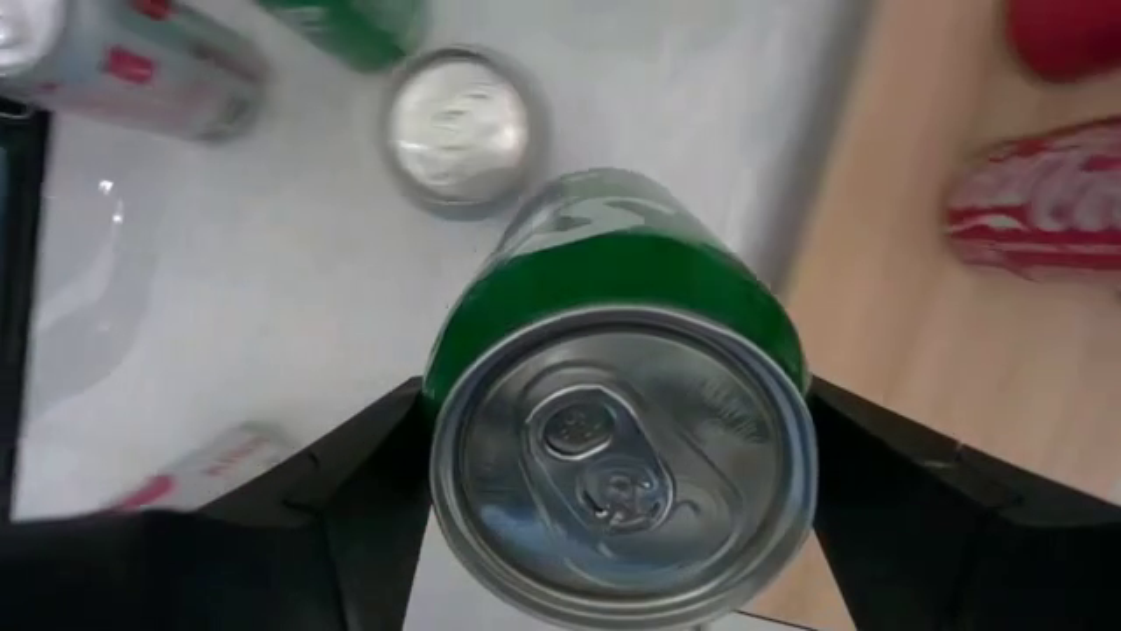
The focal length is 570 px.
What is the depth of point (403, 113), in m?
0.20
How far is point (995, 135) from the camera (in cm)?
27.7
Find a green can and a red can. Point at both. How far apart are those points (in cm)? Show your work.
Green can: at (624, 472), depth ≈ 8.0 cm
Red can: at (1034, 212), depth ≈ 22.0 cm
Gap in the image plane ≈ 18.8 cm
Depth gap = 22.0 - 8.0 = 14.0 cm
Total distance = sqrt(gap in the image plane^2 + depth gap^2) = sqrt(18.8^2 + 14.0^2) = 23.4 cm
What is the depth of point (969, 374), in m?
0.29
